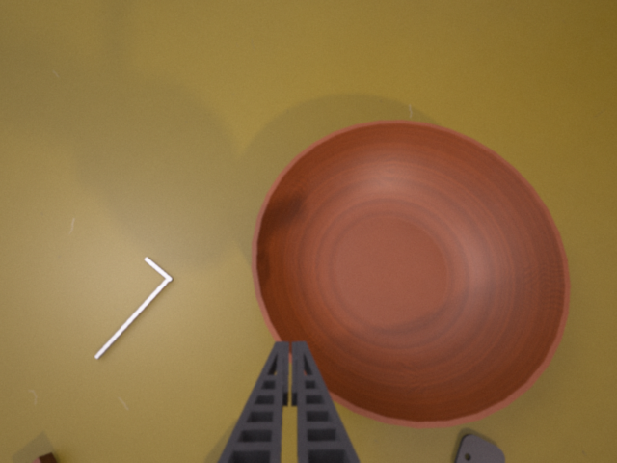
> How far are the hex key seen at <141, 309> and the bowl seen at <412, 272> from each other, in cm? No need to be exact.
~19 centimeters.
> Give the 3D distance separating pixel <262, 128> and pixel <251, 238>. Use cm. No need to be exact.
~10 centimeters.
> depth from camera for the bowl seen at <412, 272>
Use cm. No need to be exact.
~25 centimeters.
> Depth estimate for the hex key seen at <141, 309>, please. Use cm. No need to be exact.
~24 centimeters.
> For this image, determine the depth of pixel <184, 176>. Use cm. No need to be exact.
~28 centimeters.
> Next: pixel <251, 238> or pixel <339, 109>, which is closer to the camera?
Pixel <251, 238>.
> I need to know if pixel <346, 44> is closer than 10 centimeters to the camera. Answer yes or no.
No.
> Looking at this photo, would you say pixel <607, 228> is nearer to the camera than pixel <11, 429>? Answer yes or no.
No.
